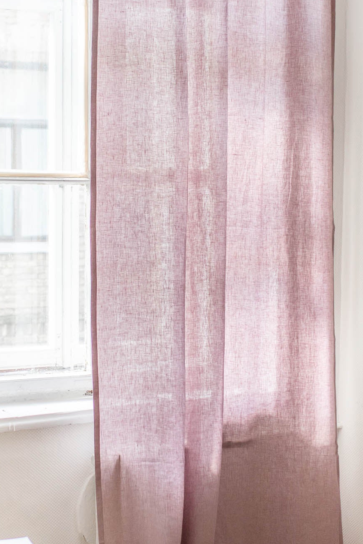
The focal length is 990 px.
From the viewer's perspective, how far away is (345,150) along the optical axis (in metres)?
3.34

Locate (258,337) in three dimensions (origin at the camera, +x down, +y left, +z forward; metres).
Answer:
(0.20, -0.24, 3.06)

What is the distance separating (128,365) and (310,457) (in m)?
0.72

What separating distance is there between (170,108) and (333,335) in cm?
91

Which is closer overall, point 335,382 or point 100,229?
point 100,229

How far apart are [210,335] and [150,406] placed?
0.27 meters

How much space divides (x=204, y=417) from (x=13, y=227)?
0.83m

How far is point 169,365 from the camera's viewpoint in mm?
2861

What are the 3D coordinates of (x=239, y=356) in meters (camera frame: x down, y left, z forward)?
(0.26, -0.18, 3.04)

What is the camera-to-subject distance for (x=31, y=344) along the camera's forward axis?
3114mm

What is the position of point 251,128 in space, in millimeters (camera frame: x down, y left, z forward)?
(-435, -213, 3007)

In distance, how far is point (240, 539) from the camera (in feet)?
10.0

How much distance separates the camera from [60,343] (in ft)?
10.3

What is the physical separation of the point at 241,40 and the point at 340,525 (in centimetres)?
155

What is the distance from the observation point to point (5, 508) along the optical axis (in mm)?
2840

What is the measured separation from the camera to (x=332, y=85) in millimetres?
3209

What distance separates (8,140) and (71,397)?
82 centimetres

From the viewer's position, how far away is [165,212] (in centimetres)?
285

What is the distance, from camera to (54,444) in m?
2.92
